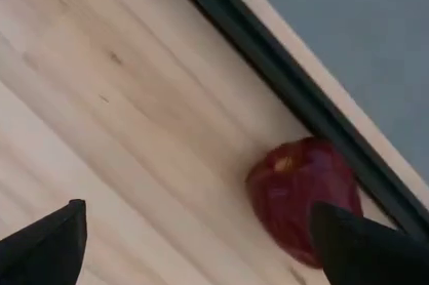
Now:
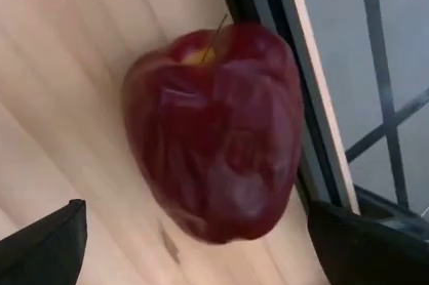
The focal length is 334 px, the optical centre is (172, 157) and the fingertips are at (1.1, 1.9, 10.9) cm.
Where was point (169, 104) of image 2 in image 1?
[272, 195]
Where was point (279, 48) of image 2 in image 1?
[329, 152]
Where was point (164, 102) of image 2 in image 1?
[269, 195]
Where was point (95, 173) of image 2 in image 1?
[240, 235]
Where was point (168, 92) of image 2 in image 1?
[270, 189]
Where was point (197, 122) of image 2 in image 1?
[289, 203]
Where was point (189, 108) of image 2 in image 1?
[283, 195]
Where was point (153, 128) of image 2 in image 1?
[268, 209]
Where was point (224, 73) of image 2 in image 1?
[299, 174]
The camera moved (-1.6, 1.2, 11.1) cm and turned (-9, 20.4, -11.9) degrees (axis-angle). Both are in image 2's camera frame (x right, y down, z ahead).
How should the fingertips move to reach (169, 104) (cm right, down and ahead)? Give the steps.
Same point in image 1: (272, 195)
Lens distortion: small
Corrected for the turn = (272, 195) rotated by (9, -20.4, 11.9) degrees = (146, 149)
Parallax in y = 149 - 104 = 45 px
Pixels from centre = 149 - 157 = -8 px
Depth = (focal length * move down - pixels from centre * move ahead) / parallax = (334 * 1.2 - (-8) * 11.1) / 45 = (400.8 - (-88.8)) / 45 = 489.6 / 45 = 10.9 cm
Right of the camera = (x - centre x) * depth / focal length = (169 - 172) * 10.9 / 334 = -0.1 cm
Down from the camera = (y - centre y) * depth / focal length = (104 - 157) * 10.9 / 334 = -1.7 cm
From the fingertips = (right, down, depth) - fingertips = (-0.1, -1.7, 10.9) - (1.1, 1.9, 10.9) = (-1.2, -3.6, 0.0) cm
If I closed now, would that point be between the fingertips? no
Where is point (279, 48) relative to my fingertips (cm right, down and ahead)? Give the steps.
Same point in image 1: (329, 152)
Lens distortion: small
Corrected for the turn = (329, 152) rotated by (9, -20.4, 11.9) degrees = (204, 120)
Parallax in x = 204 - 279 = -75 px
Pixels from centre = 204 - 172 = 32 px
Depth = (focal length * move right - pixels from centre * move ahead) / parallax = (334 * (-1.6) - 32 * 11.1) / (-75) = (-534.4 - 355.2) / (-75) = -889.6 / (-75) = 11.9 cm
Right of the camera = (x - centre x) * depth / focal length = (279 - 172) * 11.9 / 334 = 3.8 cm
Down from the camera = (y - centre y) * depth / focal length = (48 - 157) * 11.9 / 334 = -3.9 cm
From the fingertips = (right, down, depth) - fingertips = (3.8, -3.9, 11.9) - (1.1, 1.9, 10.9) = (2.7, -5.8, 1.0) cm
If I closed now, would that point be between the fingertips? no
